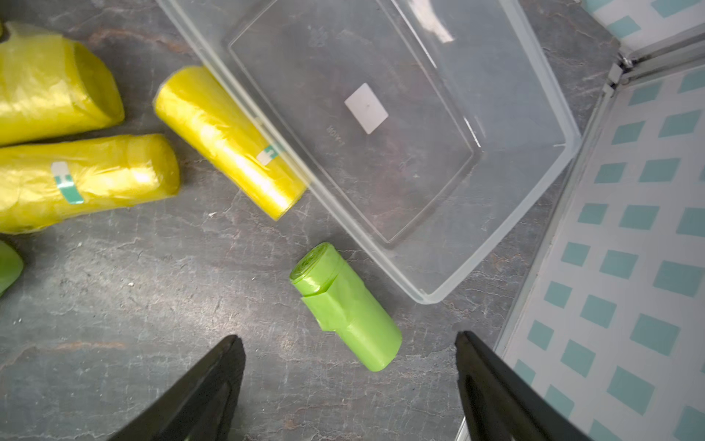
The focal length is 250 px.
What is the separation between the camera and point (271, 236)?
261 mm

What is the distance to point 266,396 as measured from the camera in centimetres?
27.4

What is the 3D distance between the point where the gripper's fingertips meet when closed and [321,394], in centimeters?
24.4

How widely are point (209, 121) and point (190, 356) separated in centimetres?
21.9

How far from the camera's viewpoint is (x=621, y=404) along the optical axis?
0.839 feet

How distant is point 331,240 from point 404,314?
0.418ft

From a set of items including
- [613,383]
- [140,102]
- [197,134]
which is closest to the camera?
[197,134]

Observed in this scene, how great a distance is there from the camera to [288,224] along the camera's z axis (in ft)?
0.866

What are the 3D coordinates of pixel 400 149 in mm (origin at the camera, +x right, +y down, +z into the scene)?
(61, -69, 283)

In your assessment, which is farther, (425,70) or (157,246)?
(425,70)

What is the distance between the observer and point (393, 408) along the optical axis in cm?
31.1

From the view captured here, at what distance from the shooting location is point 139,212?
0.234m

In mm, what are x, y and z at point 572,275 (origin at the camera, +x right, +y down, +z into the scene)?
(313, 80, 342)

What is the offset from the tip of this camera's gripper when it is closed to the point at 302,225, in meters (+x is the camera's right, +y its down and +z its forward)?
(-0.049, -0.039, 0.172)

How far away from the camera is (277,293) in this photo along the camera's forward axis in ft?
0.878

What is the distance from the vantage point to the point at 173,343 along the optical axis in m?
0.249

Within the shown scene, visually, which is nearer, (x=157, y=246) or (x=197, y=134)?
(x=197, y=134)

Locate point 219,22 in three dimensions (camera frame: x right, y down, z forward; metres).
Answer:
(-0.122, -0.168, 0.234)

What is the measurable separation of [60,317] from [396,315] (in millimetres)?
333

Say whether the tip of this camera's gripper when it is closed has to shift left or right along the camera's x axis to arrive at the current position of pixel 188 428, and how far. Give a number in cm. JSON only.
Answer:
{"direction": "left", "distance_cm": 3.7}

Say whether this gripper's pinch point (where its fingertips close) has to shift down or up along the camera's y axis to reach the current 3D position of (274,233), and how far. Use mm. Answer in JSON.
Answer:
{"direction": "up", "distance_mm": 31}

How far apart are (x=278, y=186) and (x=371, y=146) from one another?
11.7 centimetres

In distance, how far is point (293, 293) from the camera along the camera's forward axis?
27.1 centimetres

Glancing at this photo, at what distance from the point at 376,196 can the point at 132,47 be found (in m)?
0.264

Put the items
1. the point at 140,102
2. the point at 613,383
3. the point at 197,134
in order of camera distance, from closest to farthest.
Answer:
the point at 197,134 < the point at 140,102 < the point at 613,383

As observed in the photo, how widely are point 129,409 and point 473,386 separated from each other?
13.17 inches

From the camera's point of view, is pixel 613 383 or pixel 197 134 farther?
pixel 613 383
